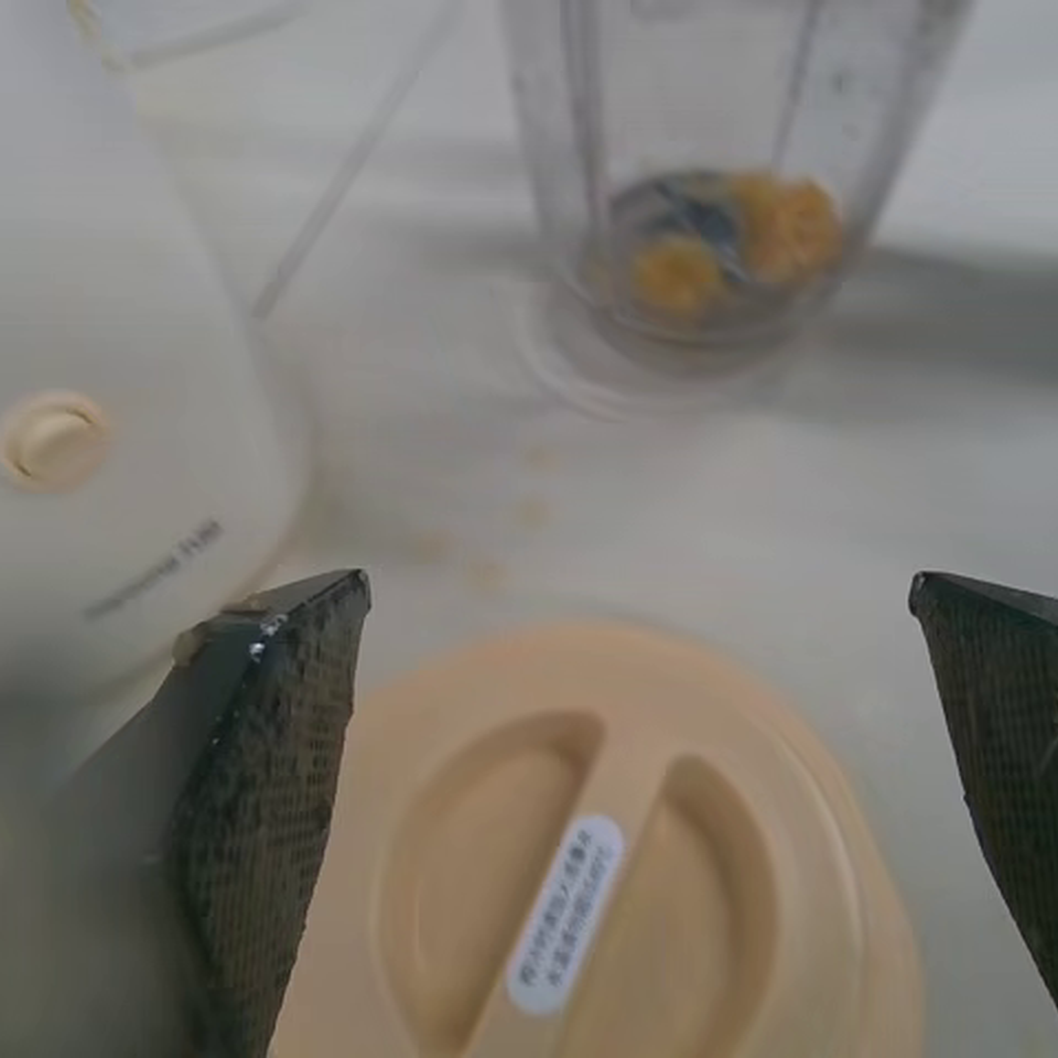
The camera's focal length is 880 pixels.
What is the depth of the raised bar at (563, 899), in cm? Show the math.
Physical size ≈ 1.4 cm
Edge pixels: (540, 890), (603, 915)
Apparent size = √((603 - 540)² + (915 - 890)²) = 68 px
Distance = focal length × physical size / apparent size = 880 × 1.4 / 68 = 18.1 cm
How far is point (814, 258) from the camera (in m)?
0.267
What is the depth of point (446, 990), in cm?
17.2
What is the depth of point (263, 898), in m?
0.068
